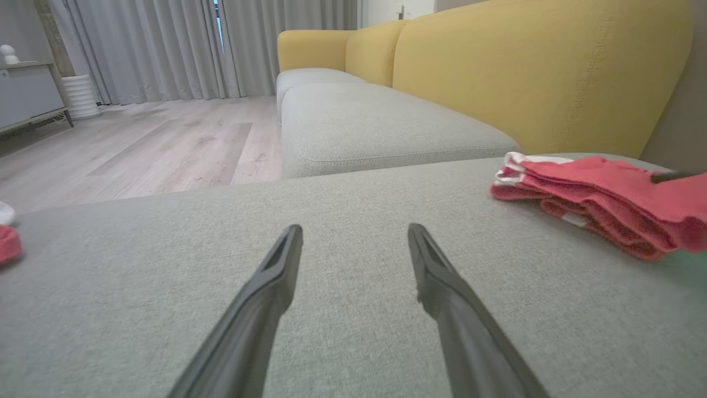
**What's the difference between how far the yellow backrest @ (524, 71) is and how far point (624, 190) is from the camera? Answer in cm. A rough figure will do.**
47 cm.

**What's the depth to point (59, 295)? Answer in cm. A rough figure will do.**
18 cm.

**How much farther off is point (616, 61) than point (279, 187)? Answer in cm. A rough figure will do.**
18 cm.

